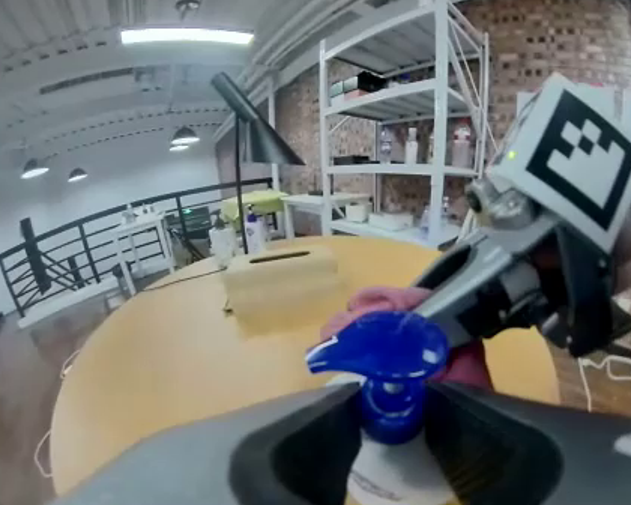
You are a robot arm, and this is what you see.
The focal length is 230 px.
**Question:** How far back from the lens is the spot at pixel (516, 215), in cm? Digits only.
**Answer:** 8.2

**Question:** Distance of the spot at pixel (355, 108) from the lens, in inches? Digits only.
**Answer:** 54.5

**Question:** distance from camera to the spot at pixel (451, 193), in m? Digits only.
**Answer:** 1.426

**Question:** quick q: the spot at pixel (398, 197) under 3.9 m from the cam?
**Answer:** yep

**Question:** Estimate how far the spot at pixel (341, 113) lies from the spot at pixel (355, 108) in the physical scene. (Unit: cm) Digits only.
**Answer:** 13.5

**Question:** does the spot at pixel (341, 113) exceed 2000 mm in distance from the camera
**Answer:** nope

